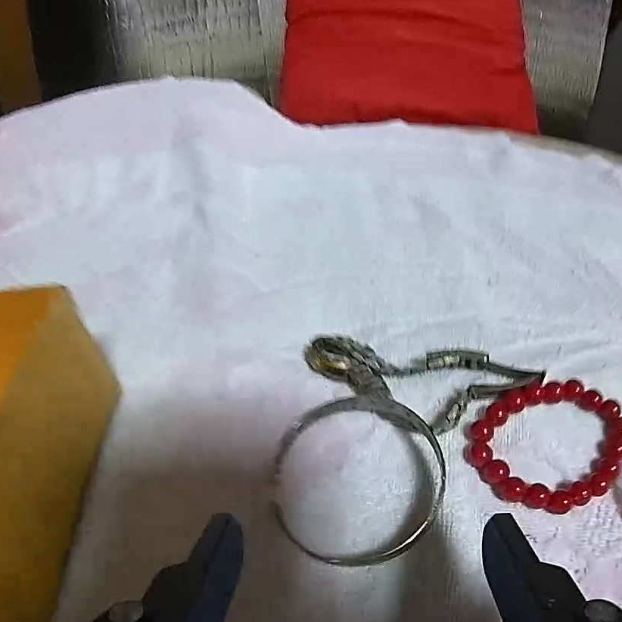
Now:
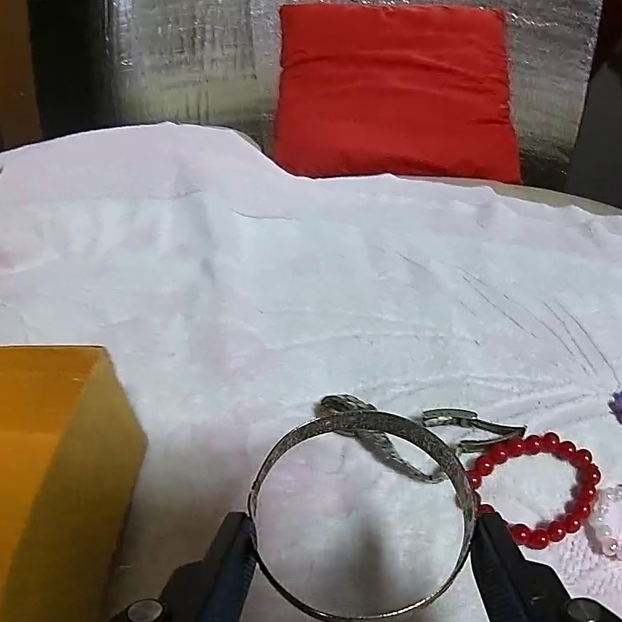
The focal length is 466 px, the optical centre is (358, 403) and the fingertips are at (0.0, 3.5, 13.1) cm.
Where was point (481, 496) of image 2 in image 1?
[493, 450]
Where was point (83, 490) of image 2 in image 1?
[40, 439]
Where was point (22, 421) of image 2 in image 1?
out of view
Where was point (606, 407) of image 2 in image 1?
out of view
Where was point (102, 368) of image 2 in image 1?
[62, 308]
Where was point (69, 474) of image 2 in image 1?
[22, 420]
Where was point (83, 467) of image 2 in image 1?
[39, 412]
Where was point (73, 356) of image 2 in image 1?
[34, 298]
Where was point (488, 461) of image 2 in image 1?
[502, 409]
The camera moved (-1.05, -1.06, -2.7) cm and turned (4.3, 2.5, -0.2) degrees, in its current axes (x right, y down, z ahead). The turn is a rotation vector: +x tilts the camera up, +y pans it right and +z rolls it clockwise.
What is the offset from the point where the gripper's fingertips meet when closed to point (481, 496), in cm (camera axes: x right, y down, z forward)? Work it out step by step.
Match in image 1: (493, 450)
Lens distortion: too large to triangulate
Depth by eye ≈ 20.1 cm
Right of the camera ≈ 5.5 cm
Down from the camera ≈ 4.2 cm
From the fingertips = (right, down, depth) − fingertips = (5.5, 4.2, 20.1) − (0.0, 3.5, 13.1) = (5.5, 0.7, 7.0) cm
Between the fingers? no
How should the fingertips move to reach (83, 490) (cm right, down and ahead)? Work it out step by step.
Match in image 1: (40, 439)
Lens distortion: too large to triangulate
Depth by eye ≈ 15.2 cm
Right of the camera ≈ -10.4 cm
Down from the camera ≈ 3.3 cm
From the fingertips = (right, down, depth) − fingertips = (-10.4, 3.3, 15.2) − (0.0, 3.5, 13.1) = (-10.4, -0.2, 2.1) cm
Between the fingers? no
